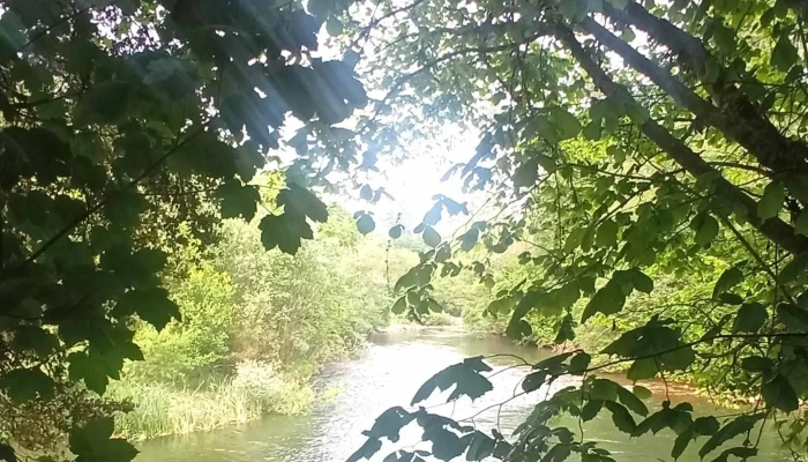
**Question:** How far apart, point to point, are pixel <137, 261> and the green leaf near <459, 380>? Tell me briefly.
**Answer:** Close to 0.54 m.

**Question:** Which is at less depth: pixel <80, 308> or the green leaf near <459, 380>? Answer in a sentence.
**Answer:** The nearer one is pixel <80, 308>.

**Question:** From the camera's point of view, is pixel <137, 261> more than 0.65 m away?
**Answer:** yes

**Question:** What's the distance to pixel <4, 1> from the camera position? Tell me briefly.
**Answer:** 1.41 m or so.

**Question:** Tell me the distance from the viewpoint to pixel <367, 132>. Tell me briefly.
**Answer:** Maybe 2.21 m.

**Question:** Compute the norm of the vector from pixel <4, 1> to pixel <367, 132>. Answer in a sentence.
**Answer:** I'd say 0.93 m.

